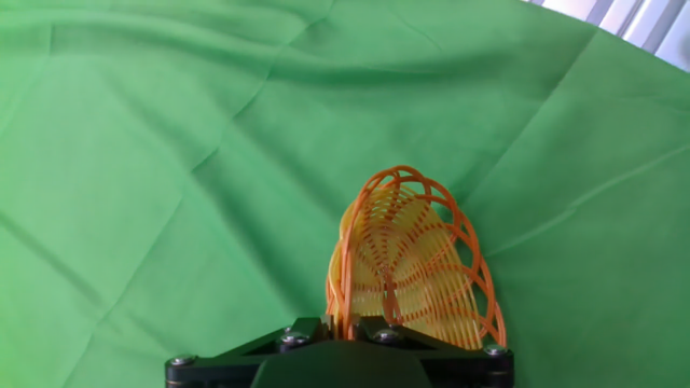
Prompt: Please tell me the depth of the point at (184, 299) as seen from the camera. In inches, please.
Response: ~15.4 in

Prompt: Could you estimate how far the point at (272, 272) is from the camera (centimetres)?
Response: ~37.3 cm

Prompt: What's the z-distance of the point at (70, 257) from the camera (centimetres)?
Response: ~41.7 cm

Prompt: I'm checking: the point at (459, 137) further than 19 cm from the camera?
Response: yep

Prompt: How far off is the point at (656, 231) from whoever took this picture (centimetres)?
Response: ~31.4 cm

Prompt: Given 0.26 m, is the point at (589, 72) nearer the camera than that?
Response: nope

